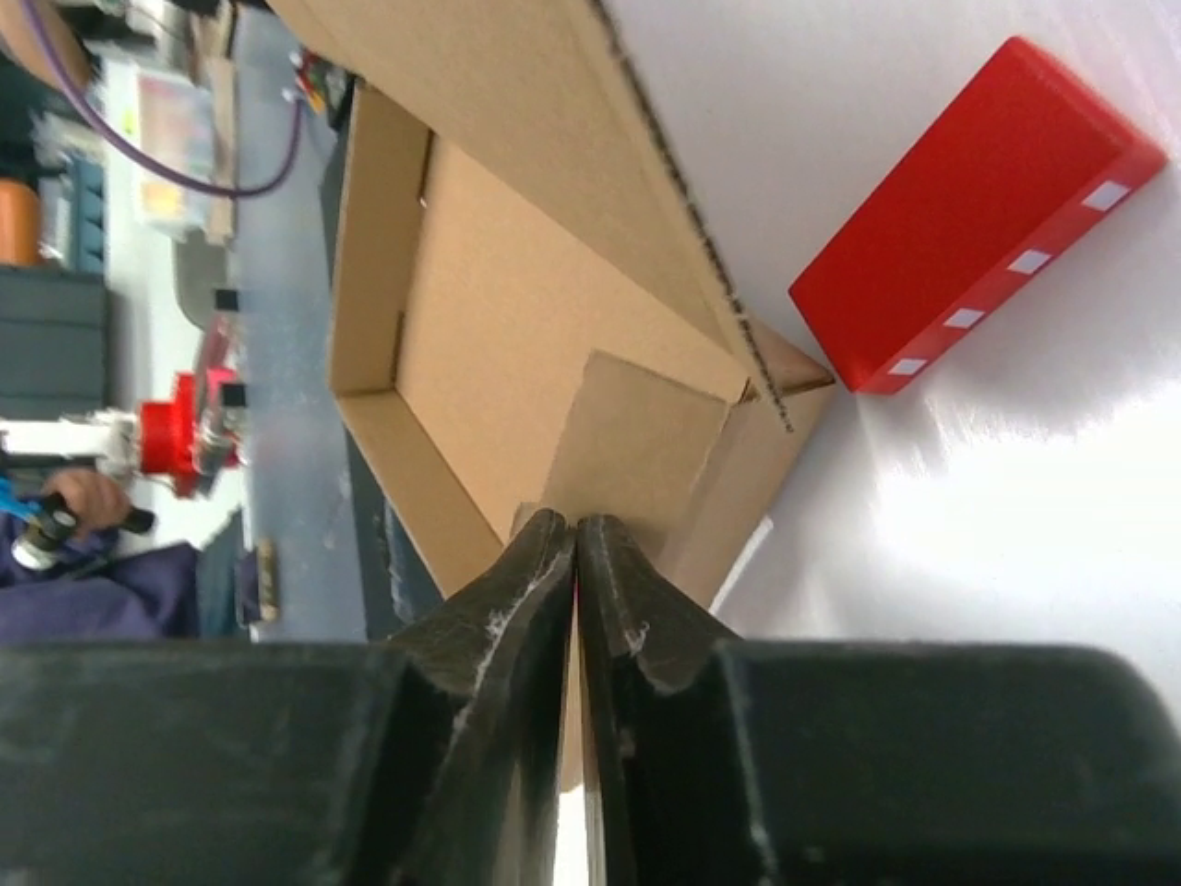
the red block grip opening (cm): 3.1
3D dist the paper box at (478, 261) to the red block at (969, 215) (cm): 18.2
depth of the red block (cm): 11.9
